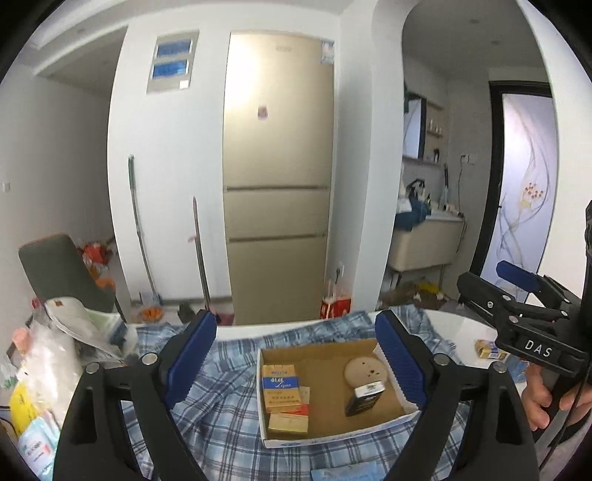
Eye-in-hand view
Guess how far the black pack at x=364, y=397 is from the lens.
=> About 0.266 meters
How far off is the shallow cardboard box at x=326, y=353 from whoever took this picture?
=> About 0.403 meters
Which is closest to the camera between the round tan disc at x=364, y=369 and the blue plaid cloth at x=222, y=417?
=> The blue plaid cloth
